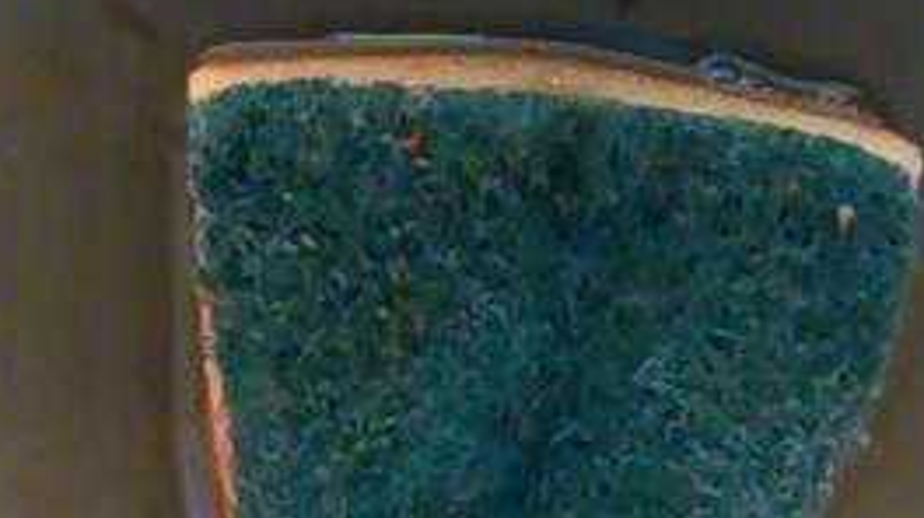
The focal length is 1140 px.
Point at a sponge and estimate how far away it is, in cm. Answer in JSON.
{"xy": [540, 442], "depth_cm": 8.3}
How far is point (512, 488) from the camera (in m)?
0.08
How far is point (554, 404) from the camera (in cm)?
8.2
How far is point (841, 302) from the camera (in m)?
0.08
